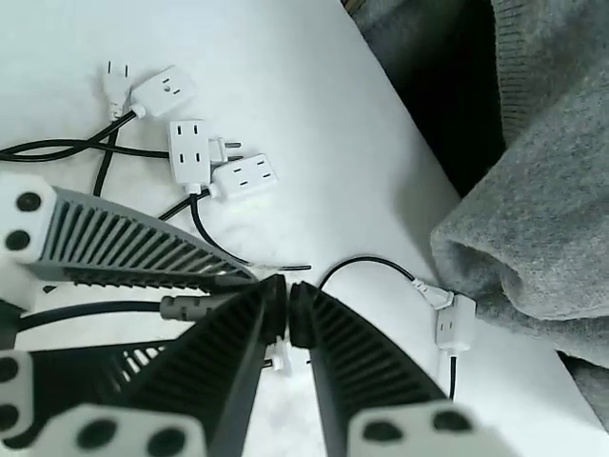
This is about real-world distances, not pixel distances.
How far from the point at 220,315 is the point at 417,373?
4.8cm

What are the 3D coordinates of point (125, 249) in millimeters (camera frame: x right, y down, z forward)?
(-52, 8, 129)

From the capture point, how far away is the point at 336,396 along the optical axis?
90mm

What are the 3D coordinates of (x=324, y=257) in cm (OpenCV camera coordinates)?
(2.3, 3.1, 38.2)

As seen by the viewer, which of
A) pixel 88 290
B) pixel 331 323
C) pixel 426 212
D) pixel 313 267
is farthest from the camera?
pixel 426 212

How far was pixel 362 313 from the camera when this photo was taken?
37.4 centimetres

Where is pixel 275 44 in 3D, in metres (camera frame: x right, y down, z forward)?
(-0.025, -0.183, 0.444)

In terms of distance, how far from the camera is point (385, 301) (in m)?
0.392

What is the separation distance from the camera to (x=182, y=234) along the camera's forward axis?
0.136 meters

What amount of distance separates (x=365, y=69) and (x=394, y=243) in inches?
8.18

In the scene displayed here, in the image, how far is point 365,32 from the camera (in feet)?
1.626

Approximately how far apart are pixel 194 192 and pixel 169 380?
260 millimetres

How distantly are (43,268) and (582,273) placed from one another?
0.978ft

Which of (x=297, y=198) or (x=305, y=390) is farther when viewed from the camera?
(x=297, y=198)

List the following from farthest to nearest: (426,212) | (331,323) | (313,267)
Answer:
(426,212)
(313,267)
(331,323)

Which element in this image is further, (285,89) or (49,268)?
(285,89)

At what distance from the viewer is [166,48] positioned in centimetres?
38.5

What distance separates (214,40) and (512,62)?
10.30 inches

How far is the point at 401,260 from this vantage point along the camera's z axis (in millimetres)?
417

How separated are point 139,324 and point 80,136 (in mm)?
146

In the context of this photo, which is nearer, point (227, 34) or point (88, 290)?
point (88, 290)

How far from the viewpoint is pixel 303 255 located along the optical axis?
14.76 inches

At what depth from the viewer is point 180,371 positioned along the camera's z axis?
0.086 meters
